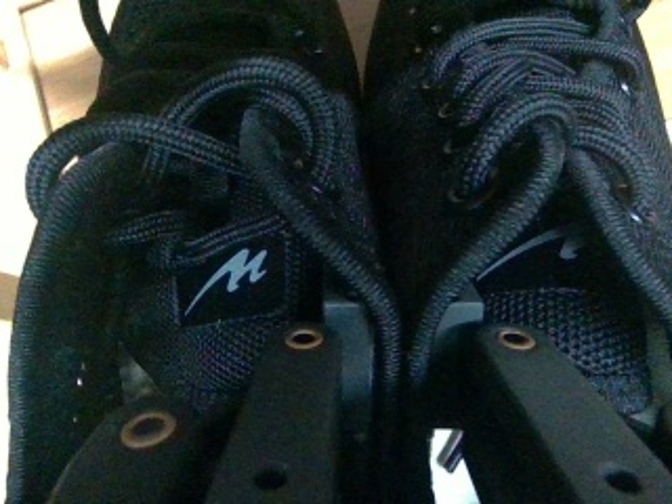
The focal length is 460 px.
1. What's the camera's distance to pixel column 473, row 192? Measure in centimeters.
8.4 centimeters
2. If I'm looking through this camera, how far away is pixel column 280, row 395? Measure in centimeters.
6.2 centimeters
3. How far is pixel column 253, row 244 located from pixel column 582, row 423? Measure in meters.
0.062 meters
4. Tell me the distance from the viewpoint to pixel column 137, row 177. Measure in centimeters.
8.9 centimeters
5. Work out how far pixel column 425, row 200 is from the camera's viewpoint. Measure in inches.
3.6 inches
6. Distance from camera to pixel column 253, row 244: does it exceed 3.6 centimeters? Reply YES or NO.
YES
